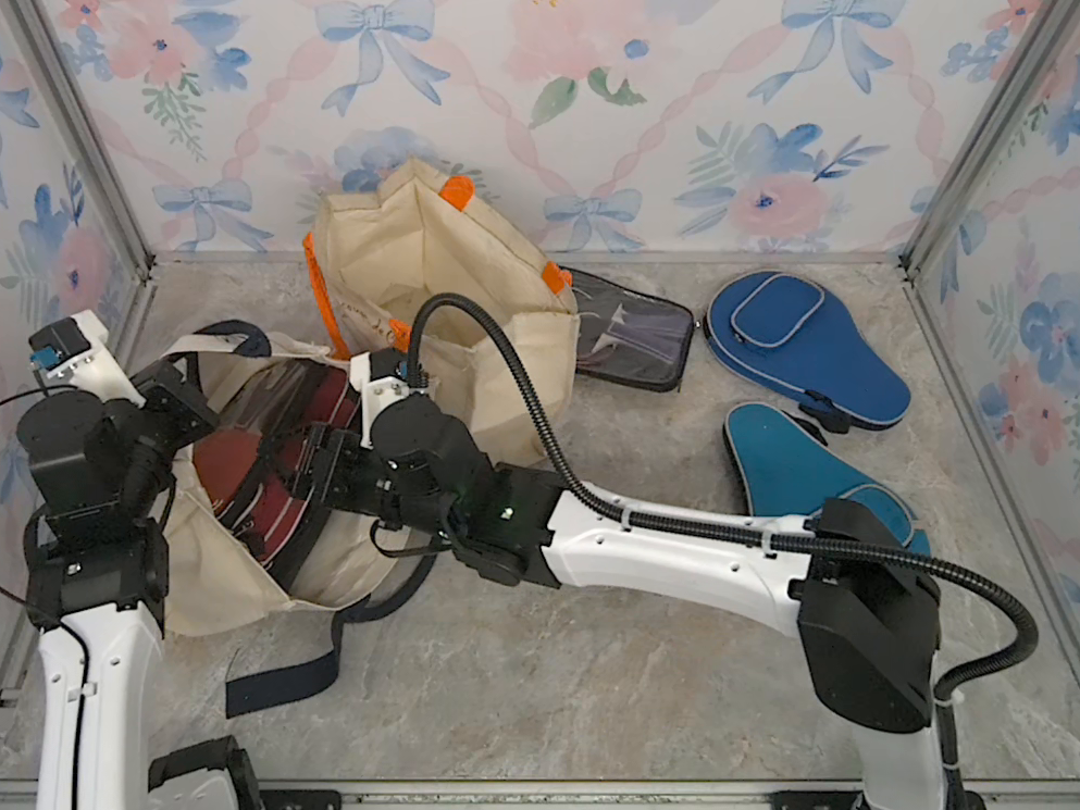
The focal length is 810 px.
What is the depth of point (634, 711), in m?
0.831
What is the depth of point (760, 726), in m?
0.823
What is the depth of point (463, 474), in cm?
60.2
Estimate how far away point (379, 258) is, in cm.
107.9
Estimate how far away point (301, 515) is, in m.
0.833
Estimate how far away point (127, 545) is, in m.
0.567
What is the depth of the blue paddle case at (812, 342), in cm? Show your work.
Edge pixels: (713, 291), (911, 394)
True size ≈ 28.8 cm
Size in pixels = sqrt((911 - 713)^2 + (394 - 291)^2) = 223 px
Distance from the camera = focal length * true size / size in pixels = 810 * 28.8 / 223 = 104.6 cm
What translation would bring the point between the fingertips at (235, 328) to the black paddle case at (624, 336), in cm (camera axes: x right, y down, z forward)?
42.3, 0.5, 35.3
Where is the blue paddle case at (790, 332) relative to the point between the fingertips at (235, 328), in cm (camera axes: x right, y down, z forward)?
64.0, -0.1, 33.0
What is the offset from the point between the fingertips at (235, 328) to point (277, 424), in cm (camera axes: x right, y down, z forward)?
1.0, 10.1, 11.7
